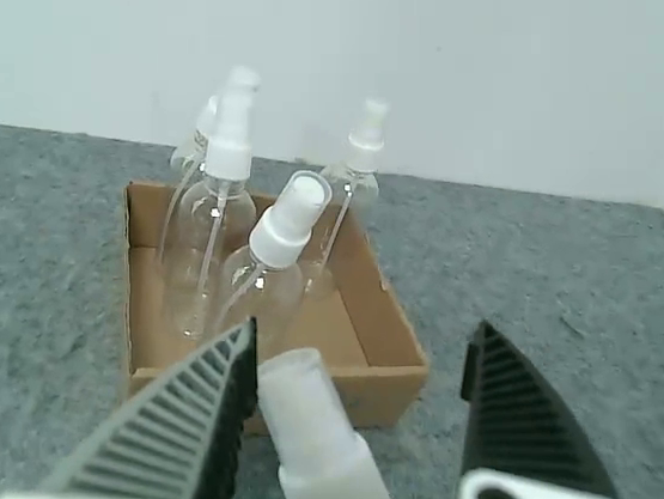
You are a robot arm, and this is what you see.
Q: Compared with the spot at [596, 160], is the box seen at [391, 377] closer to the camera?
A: yes
